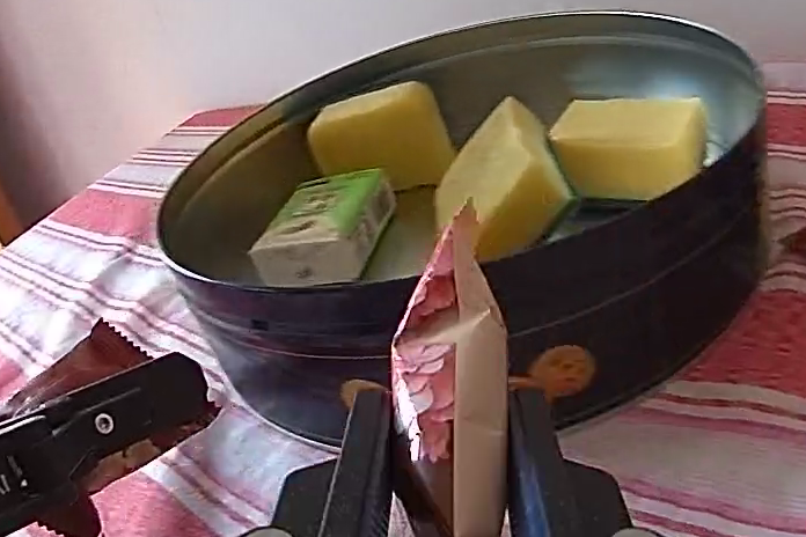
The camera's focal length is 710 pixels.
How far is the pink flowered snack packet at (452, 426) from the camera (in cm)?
11.0
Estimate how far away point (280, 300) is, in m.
0.206
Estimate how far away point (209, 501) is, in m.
0.228
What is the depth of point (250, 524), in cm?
21.6
